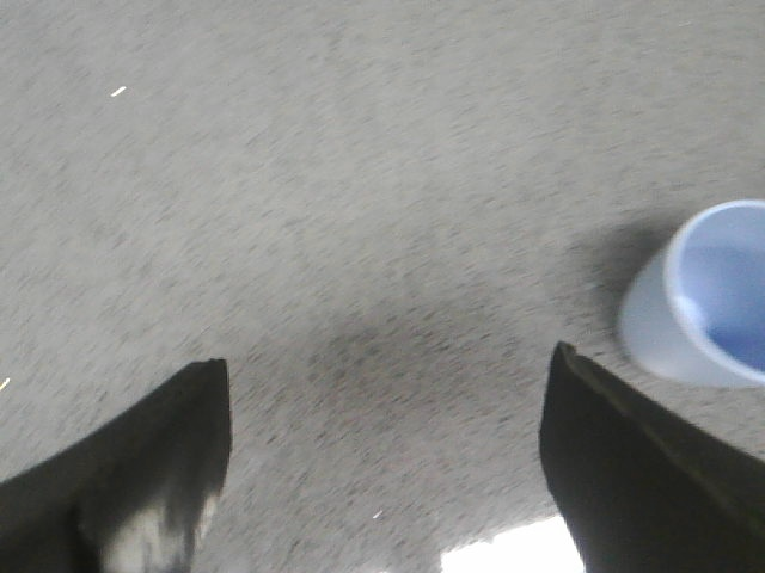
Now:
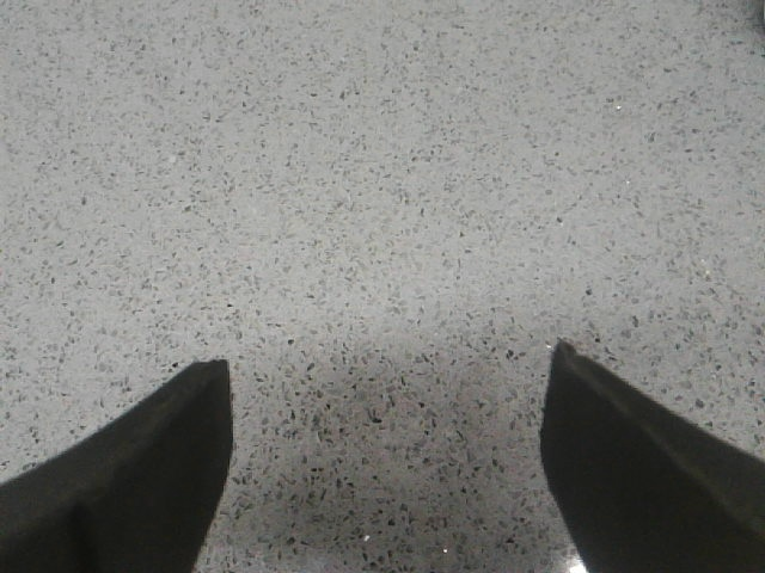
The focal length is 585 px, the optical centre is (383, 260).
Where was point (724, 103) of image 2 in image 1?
hidden
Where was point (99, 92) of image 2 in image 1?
hidden
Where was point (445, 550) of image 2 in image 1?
out of view
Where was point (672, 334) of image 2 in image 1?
out of view
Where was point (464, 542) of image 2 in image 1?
out of view
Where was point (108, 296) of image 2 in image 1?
out of view
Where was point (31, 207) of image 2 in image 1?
out of view
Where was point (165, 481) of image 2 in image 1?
on the gripper
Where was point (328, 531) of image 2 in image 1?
out of view
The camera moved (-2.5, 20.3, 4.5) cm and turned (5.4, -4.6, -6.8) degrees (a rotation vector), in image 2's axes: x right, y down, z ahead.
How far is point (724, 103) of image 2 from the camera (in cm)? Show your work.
In image 1: hidden, so can't triangulate
Depth ≈ 26.2 cm
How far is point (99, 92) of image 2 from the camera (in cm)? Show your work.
In image 1: hidden, so can't triangulate
Depth ≈ 29.0 cm
